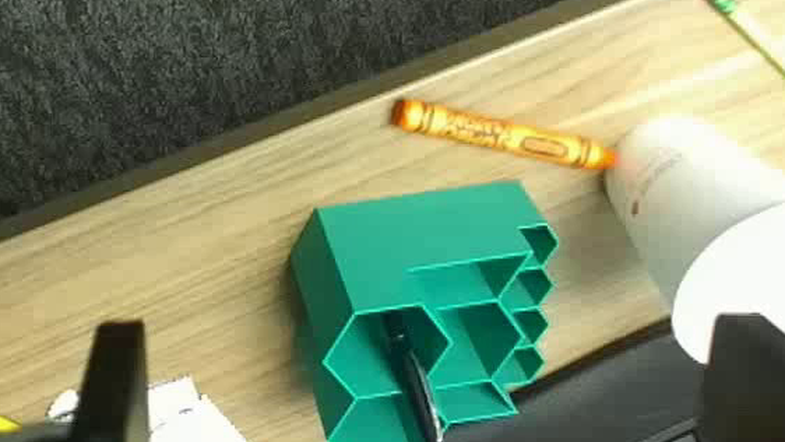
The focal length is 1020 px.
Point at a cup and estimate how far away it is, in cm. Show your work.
Location: (687, 199)
Edge pixels: (676, 337), (775, 167)
Size in the image = sqrt((775 - 676)^2 + (337 - 167)^2) = 197 px
Real size: about 8.9 cm
Distance from the camera = focal length * real size / size in the image = 1020 * 8.9 / 197 = 46.1 cm
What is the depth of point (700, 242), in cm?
44.5
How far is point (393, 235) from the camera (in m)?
0.51
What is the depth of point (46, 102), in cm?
132.1
